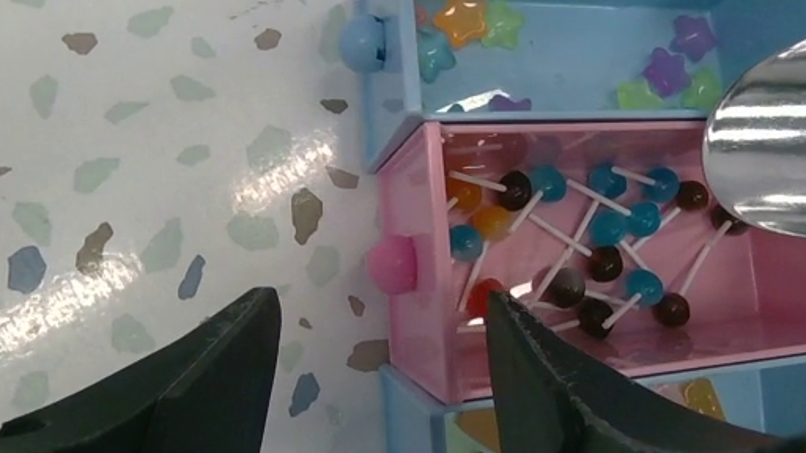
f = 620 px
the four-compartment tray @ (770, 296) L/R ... Right.
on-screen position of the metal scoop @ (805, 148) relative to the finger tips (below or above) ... Above.
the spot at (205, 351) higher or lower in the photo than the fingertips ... Lower.
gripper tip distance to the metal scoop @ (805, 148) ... 118 millimetres.
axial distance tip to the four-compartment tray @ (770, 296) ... 59 millimetres.
